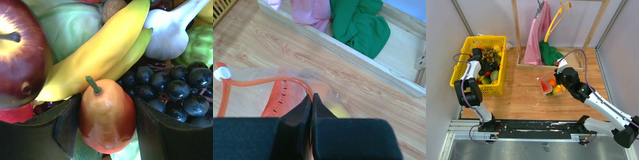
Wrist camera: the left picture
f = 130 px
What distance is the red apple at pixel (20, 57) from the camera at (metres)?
Approximately 0.080 metres
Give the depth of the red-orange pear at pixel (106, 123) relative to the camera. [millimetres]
Approximately 104 millimetres
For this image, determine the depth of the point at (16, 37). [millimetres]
Approximately 81 millimetres
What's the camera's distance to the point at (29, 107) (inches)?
Approximately 6.2 inches
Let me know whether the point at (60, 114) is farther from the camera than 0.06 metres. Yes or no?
Yes
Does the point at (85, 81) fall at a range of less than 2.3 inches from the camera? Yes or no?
No
